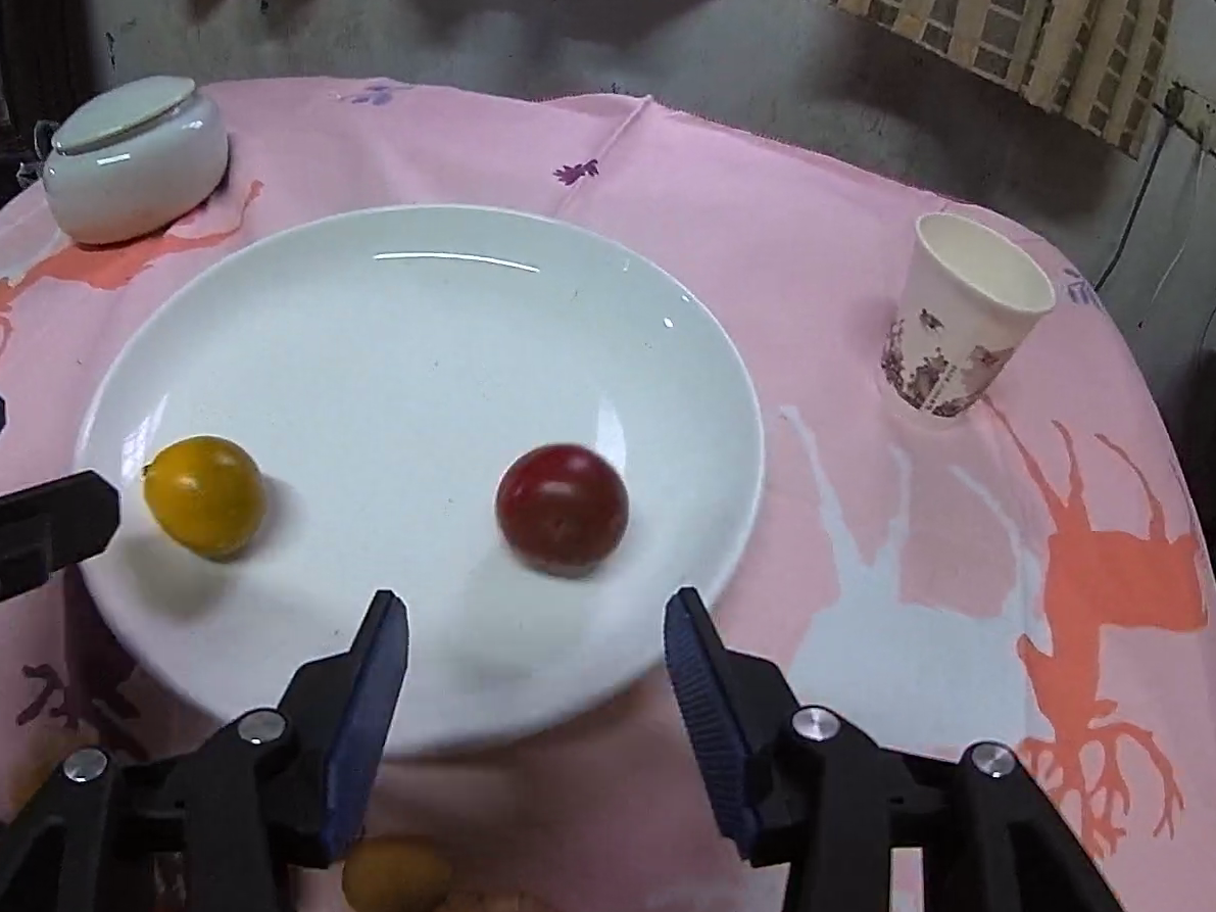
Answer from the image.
Between the white jar @ [142, 150] and the dark red fruit @ [562, 500], which one is actually smaller? the dark red fruit
The dark red fruit @ [562, 500] stays where it is. Does the white jar @ [142, 150] need to be moved left or right to reach it? right
Reply with right or left: which side of the dark red fruit @ [562, 500] is the orange-yellow fruit @ [204, 486] on in the image? left
If a person carried the dark red fruit @ [562, 500] to the white jar @ [142, 150], would they be moving it farther from the camera or closer to the camera? farther
